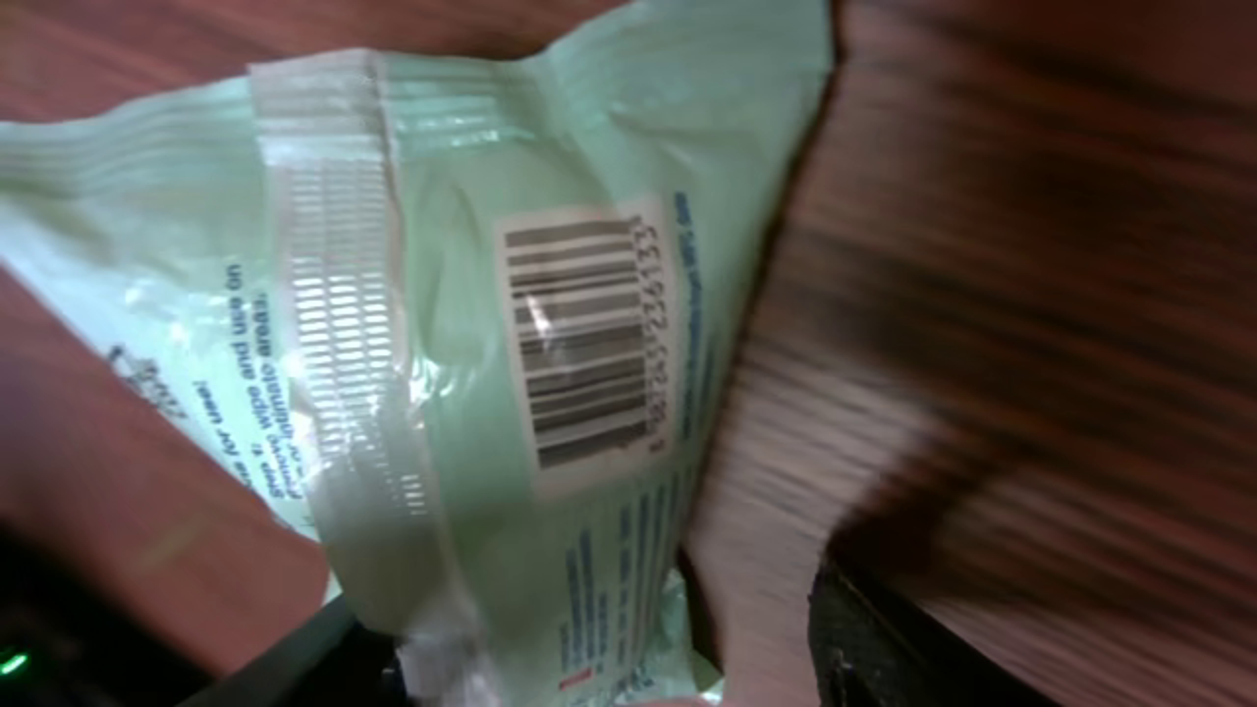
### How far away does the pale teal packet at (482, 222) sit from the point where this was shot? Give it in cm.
5.9 cm

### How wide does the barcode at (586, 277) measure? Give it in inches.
0.6 in

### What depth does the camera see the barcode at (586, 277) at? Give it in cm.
6.0 cm

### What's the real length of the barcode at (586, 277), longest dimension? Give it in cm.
2.4 cm

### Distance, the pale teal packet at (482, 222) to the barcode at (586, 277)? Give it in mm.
11 mm

